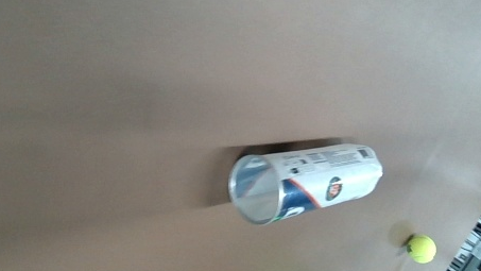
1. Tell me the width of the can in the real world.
6.7 cm
